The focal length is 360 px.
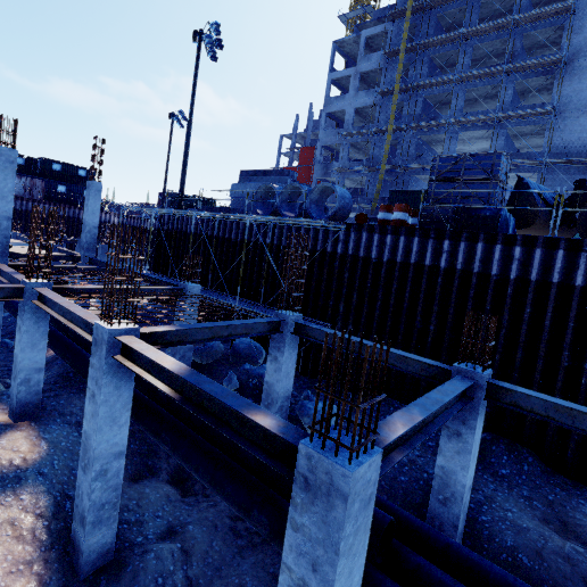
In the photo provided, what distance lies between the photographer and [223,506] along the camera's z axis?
9.41 m

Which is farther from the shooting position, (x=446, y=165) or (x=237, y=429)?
(x=446, y=165)

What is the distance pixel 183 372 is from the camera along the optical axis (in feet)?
17.7

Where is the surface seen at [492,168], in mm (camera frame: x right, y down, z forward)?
(6445, -4081, 11733)

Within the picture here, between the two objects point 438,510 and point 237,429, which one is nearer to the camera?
point 237,429

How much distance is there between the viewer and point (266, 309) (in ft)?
52.6

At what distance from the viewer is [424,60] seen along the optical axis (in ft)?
117

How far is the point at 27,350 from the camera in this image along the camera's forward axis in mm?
9908

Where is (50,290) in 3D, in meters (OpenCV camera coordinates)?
(-6.51, -0.10, 9.62)

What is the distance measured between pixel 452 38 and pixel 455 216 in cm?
3108

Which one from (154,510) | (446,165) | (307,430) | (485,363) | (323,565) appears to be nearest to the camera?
(323,565)

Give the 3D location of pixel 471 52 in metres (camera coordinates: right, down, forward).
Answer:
(16.62, -22.54, 32.97)

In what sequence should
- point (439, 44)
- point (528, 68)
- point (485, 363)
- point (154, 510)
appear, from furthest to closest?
point (439, 44), point (528, 68), point (154, 510), point (485, 363)

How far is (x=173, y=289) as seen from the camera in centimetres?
1330

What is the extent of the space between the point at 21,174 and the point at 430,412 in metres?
47.7

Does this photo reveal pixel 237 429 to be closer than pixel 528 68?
Yes

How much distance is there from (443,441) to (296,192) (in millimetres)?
13014

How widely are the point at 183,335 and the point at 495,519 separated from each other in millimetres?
8139

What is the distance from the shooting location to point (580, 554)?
7.78m

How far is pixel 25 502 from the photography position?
7.79 meters

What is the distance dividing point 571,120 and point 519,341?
1111 inches

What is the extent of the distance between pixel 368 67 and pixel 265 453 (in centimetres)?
4556

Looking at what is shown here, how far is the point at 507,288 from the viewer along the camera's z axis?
35.5 ft
